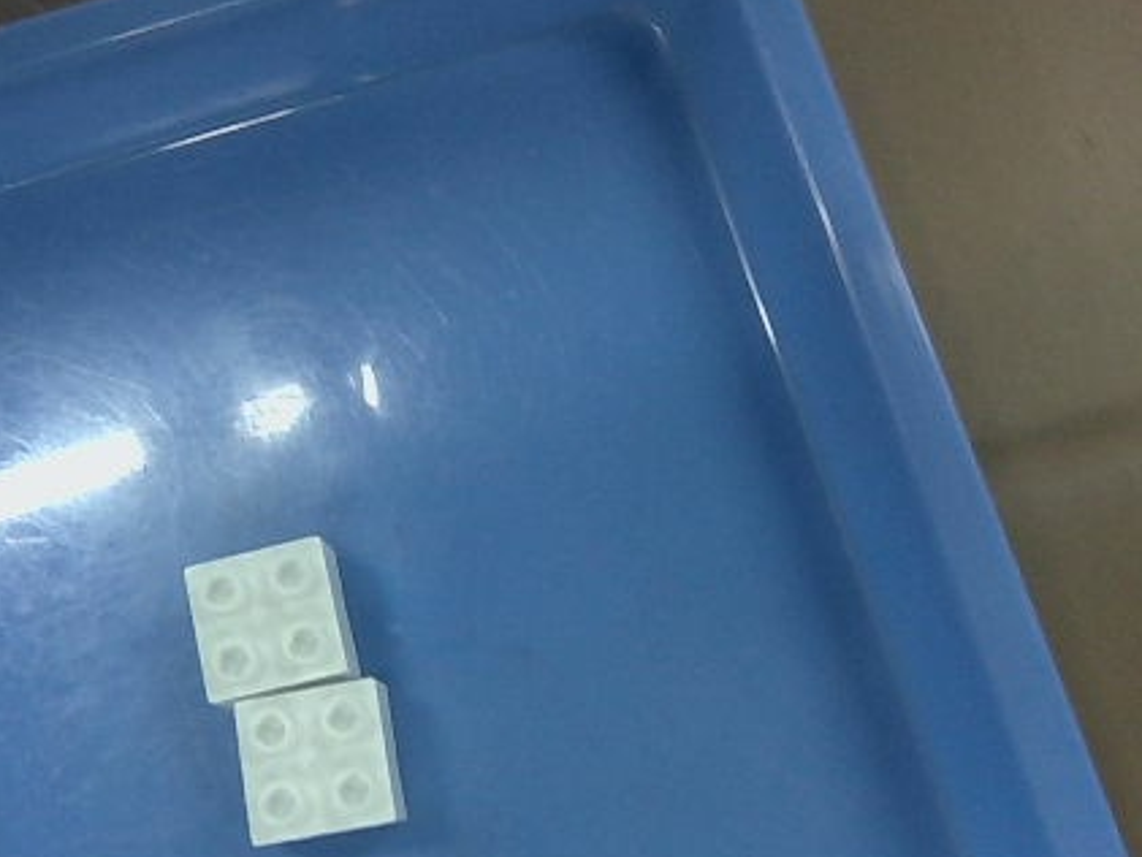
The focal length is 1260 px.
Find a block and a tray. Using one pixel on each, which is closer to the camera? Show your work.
Block: at (316, 747), depth ~ 27.3 cm
Tray: at (440, 237), depth ~ 31.7 cm
Depths: 27.3 < 31.7
Closer: block
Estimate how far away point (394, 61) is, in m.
0.325
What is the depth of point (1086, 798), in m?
0.256
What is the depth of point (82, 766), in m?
0.294
